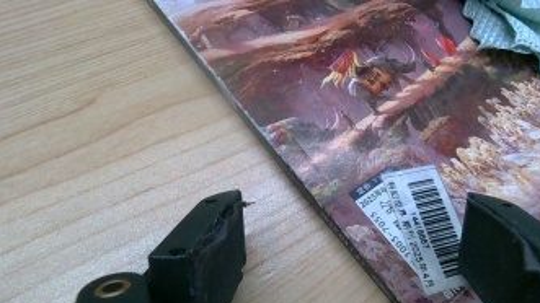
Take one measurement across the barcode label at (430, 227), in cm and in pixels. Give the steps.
Real size ≈ 4.0 cm
Edge pixels: (411, 170), (452, 292)
Apparent size = √((452 - 411)² + (292 - 170)²) = 129 px
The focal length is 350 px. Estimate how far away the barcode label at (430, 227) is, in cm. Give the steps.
Distance from the camera = focal length × real size / apparent size = 350 × 4.0 / 129 = 10.9 cm
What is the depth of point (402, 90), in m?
0.133
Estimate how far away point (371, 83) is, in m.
0.133
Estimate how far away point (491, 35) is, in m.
0.148
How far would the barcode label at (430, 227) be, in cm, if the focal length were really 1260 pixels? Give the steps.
Distance from the camera = focal length × real size / apparent size = 1260 × 4.0 / 129 = 39.1 cm
